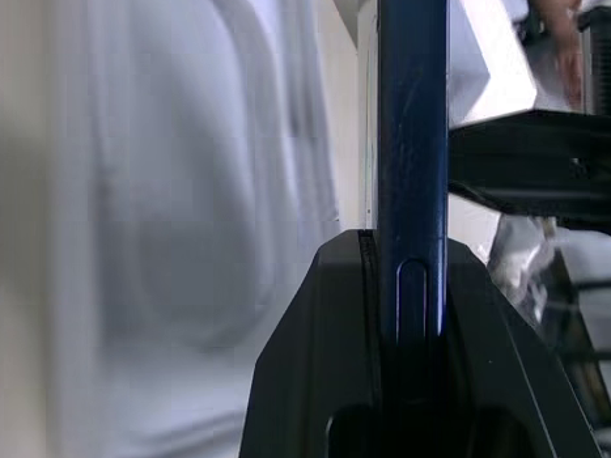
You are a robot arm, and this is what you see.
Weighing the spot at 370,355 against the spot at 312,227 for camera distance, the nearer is the spot at 370,355.
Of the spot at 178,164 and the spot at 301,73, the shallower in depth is the spot at 178,164.
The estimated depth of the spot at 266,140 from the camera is 19 cm.
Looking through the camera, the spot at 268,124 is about 20 cm away.
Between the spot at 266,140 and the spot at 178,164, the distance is 4 cm.
